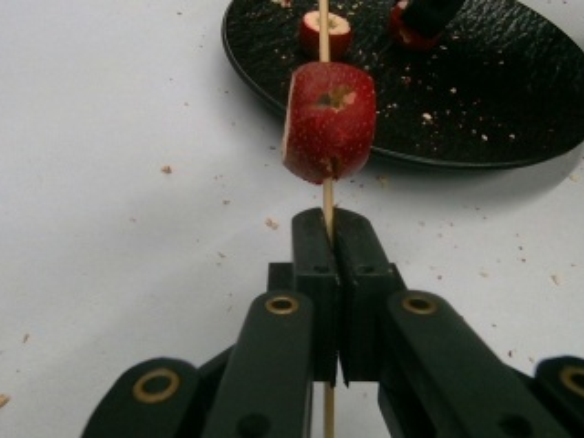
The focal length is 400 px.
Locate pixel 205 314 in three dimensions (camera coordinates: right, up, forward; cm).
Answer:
(-3.0, -3.3, 13.7)

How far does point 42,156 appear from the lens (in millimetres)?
174

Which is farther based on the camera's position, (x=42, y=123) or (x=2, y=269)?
(x=42, y=123)

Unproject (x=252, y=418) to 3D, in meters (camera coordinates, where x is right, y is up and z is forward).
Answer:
(-0.005, -0.025, 0.049)

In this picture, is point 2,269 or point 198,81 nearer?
point 2,269

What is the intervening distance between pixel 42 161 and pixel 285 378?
167 millimetres

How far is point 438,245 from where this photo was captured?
0.165 m

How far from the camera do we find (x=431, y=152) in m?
0.169

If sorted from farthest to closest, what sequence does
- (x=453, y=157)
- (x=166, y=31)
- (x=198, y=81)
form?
(x=166, y=31) → (x=198, y=81) → (x=453, y=157)

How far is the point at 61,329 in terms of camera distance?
0.424 ft

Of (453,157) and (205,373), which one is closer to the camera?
(205,373)

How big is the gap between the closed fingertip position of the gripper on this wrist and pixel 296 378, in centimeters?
6.1

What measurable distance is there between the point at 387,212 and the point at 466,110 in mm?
81

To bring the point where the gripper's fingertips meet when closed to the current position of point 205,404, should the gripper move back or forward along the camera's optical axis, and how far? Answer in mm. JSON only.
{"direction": "back", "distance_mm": 53}

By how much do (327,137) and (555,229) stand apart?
14.5cm

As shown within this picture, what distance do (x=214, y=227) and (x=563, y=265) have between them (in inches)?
5.70

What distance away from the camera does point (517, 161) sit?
0.168 meters

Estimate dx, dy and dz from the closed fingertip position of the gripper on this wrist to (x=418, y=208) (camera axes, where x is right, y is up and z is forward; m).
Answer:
(0.048, 0.012, 0.063)

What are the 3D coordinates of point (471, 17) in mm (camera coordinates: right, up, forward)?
(121, 136, 266)

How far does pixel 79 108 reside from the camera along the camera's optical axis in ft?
0.640

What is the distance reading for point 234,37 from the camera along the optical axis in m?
0.207

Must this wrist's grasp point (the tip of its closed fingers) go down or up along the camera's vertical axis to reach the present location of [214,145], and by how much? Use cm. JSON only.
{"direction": "up", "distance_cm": 4.3}

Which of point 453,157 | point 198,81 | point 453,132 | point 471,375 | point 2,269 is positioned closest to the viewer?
point 471,375

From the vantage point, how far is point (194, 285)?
0.471 ft

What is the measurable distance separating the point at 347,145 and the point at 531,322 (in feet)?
0.368

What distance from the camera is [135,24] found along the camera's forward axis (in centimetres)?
24.7
